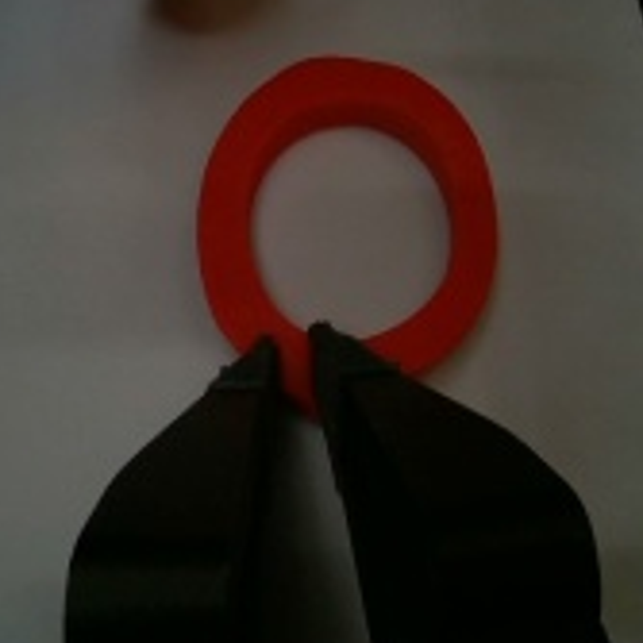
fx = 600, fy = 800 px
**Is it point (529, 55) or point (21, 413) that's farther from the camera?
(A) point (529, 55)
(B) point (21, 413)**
(A) point (529, 55)

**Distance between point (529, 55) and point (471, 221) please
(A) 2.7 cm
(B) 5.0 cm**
(B) 5.0 cm

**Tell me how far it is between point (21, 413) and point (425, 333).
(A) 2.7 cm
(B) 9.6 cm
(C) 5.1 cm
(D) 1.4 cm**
(B) 9.6 cm

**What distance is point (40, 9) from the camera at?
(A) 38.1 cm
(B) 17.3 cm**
(B) 17.3 cm

